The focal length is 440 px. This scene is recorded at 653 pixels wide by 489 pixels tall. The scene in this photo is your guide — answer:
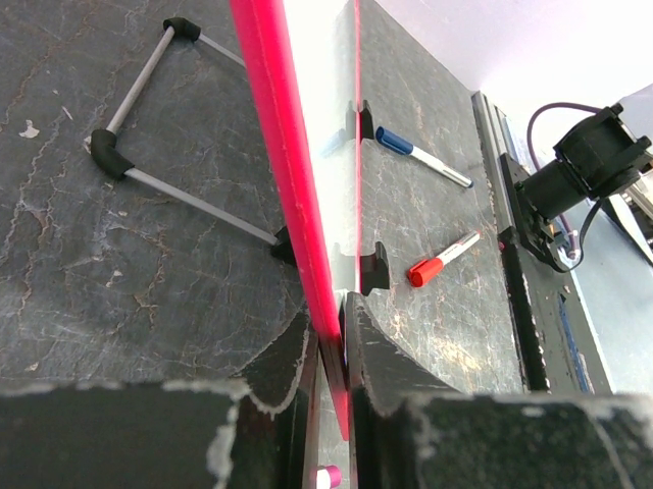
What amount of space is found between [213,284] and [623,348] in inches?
20.81

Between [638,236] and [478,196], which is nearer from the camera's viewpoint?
[478,196]

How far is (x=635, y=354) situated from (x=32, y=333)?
630 mm

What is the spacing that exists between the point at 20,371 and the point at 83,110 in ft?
0.433

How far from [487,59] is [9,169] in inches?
29.90

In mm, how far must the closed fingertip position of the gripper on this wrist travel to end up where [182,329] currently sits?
78

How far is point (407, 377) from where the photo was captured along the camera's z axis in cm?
8.1

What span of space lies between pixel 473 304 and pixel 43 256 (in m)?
0.295

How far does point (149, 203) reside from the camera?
215 mm

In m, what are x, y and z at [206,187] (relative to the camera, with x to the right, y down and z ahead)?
(-0.065, -0.031, 0.243)

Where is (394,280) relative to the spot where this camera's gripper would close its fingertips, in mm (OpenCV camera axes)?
(44, 6, 154)

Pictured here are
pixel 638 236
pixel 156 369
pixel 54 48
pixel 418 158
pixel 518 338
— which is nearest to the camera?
pixel 156 369

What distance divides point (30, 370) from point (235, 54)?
0.265 metres

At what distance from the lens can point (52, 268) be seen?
17.1 cm

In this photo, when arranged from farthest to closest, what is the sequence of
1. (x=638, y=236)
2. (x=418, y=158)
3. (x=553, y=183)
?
(x=638, y=236) → (x=553, y=183) → (x=418, y=158)

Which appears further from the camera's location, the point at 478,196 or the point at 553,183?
the point at 553,183

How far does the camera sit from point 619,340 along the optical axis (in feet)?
1.733

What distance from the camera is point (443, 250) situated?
37.1cm

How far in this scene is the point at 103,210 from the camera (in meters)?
0.198

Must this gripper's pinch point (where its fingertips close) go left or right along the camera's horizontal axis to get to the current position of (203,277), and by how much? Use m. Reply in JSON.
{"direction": "left", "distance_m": 0.061}

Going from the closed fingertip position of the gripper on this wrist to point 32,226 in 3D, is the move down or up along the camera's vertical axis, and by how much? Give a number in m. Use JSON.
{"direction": "up", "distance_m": 0.026}

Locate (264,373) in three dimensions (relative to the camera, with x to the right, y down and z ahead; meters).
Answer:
(-0.012, 0.024, 0.083)

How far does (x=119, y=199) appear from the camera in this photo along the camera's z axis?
0.206 metres

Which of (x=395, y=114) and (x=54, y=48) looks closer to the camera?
(x=54, y=48)

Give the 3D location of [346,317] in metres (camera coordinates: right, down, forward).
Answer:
(0.006, 0.020, 0.122)

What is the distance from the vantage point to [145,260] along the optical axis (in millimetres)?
197

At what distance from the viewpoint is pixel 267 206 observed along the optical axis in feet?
0.871
